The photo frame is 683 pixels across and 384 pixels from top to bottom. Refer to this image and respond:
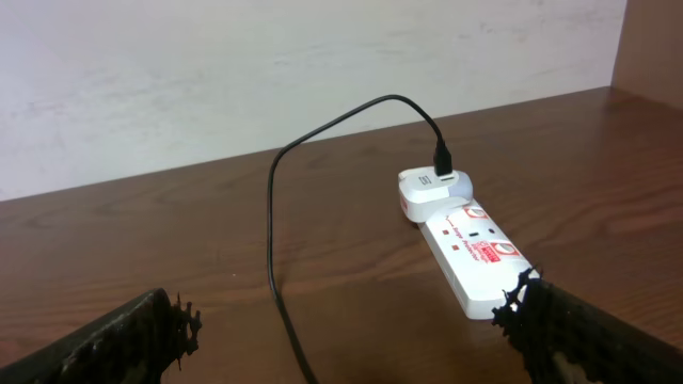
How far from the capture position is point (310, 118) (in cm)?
59.2

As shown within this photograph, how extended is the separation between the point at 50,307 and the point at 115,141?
311 millimetres

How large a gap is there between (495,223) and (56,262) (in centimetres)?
52.1

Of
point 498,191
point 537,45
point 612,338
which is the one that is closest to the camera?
point 612,338

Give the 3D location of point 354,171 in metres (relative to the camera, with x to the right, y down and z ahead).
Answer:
(0.024, -0.027, 0.494)

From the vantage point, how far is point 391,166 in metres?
0.486

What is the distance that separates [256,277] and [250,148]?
31.7 cm

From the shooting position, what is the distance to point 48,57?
506mm

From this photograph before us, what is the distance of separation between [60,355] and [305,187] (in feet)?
1.367

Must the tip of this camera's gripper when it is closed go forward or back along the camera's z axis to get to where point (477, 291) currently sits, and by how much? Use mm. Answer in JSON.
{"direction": "forward", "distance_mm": 168}

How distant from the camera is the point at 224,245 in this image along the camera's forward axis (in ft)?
1.297

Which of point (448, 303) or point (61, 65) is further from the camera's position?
point (61, 65)

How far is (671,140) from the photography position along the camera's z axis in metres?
0.443

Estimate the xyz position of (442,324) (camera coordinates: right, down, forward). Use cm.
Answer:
(8.1, 10.5, 26.9)

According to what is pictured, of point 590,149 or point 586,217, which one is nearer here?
point 586,217

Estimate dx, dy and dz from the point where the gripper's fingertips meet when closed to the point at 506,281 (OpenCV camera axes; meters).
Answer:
(0.130, 0.035, 0.171)

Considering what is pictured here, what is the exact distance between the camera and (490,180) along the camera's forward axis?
42.7 centimetres

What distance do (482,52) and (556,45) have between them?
0.411 feet

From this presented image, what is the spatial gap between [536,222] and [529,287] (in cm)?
30.1

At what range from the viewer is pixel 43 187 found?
606 mm

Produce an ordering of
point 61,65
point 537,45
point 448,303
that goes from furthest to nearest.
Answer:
point 537,45, point 61,65, point 448,303

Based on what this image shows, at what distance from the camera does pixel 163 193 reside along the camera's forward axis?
0.536 meters

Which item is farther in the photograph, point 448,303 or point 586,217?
point 586,217

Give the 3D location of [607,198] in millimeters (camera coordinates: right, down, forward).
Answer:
(287, 9, 366)

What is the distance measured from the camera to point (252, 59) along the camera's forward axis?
1.755ft

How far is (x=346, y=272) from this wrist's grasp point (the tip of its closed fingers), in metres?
0.241

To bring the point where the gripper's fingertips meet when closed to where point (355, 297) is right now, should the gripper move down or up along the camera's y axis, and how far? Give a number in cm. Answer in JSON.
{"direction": "down", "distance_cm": 5.9}
